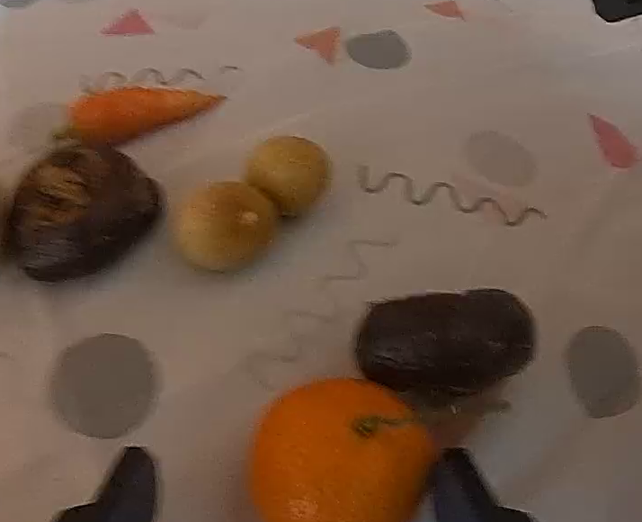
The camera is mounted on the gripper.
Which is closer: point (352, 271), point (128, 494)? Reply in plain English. Point (128, 494) is the nearer one.
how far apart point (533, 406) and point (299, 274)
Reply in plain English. About 7.9 cm apart.
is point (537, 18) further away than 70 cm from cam no
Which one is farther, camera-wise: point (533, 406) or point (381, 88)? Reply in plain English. Point (381, 88) is the more distant one.
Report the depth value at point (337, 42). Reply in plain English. Approximately 24.4 cm.
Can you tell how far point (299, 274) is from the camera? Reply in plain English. Maybe 16.7 cm.
